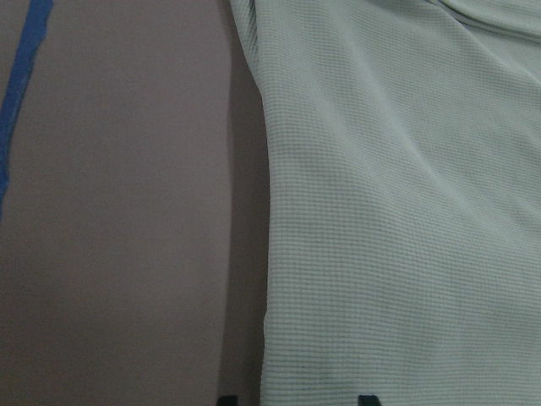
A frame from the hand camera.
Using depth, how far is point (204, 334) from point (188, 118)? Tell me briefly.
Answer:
Looks like 9.8 centimeters.
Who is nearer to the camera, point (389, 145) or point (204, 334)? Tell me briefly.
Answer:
Point (204, 334), I think.
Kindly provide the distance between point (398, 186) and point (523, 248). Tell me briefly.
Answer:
About 8.0 centimeters, straight-line.
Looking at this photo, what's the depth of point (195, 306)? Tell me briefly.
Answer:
About 16.6 centimeters.
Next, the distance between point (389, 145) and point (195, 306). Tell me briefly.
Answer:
It's about 12.3 centimeters.
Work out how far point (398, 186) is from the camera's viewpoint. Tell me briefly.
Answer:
Point (398, 186) sits about 19.3 centimeters away.
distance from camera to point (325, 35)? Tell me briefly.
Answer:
21.3 centimeters.
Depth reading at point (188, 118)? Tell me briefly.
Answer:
It's 18.5 centimeters away.
